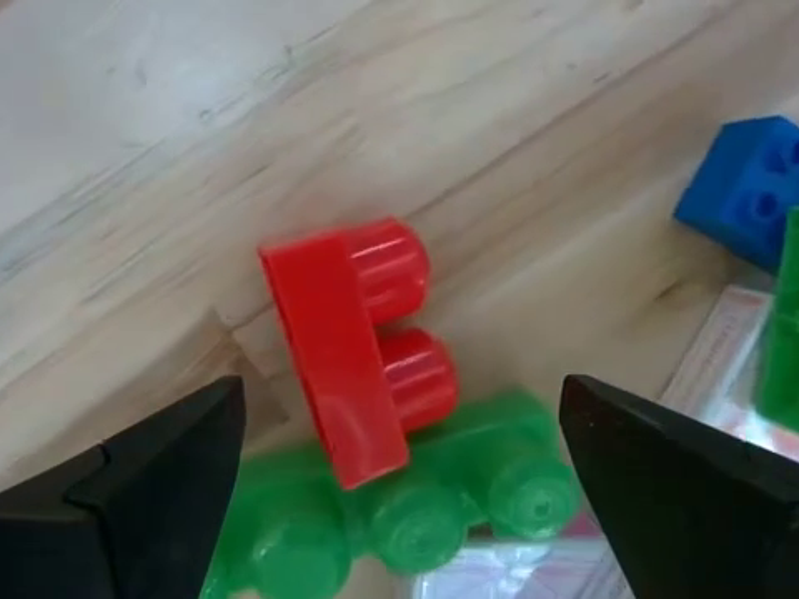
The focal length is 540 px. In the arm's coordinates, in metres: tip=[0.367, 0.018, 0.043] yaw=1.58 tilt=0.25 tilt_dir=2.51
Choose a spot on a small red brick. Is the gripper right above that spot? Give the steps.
Small red brick: at (358, 346)
Going straight down, the gripper lands at: (390, 369)
Gap right in the picture ≈ -0.008 m
Gap up in the picture ≈ 0.007 m
Picture right, in the arm's axes = (cos(yaw), sin(yaw)) = (cos(1.58), sin(1.58)) = (-0.009, 1.000)
Picture up, in the arm's axes = (-sin(yaw), cos(yaw)) = (-1.000, -0.009)
Move = gap right × picture right + gap up × picture up = -0.008 × (-0.009, 1.000) + 0.007 × (-1.000, -0.009) = (-0.007, -0.008) m
Goal = tip + move = (0.367, 0.018) + (-0.007, -0.008) = (0.360, 0.010) m
Distance to move = √((-0.007)² + (-0.008)²) = 0.011 m
Lined up (within 0.02 m)? 0.011 < 0.02, so yes
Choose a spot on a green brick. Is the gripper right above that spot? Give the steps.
Green brick: at (393, 509)
Going straight down, the gripper lands at: (390, 369)
Gap right in the picture ≈ 0.002 m
Gap up in the picture ≈ -0.037 m
Picture right, in the arm's axes = (cos(yaw), sin(yaw)) = (cos(1.58), sin(1.58)) = (-0.009, 1.000)
Picture up, in the arm's axes = (-sin(yaw), cos(yaw)) = (-1.000, -0.009)
Move = gap right × picture right + gap up × picture up = 0.002 × (-0.009, 1.000) + (-0.037) × (-1.000, -0.009) = (0.037, 0.002) m
Goal = tip + move = (0.367, 0.018) + (0.037, 0.002) = (0.404, 0.020) m
Distance to move = √(0.037² + 0.002²) = 0.037 m
Lined up (within 0.02 m)? 0.037 ≥ 0.02, so no
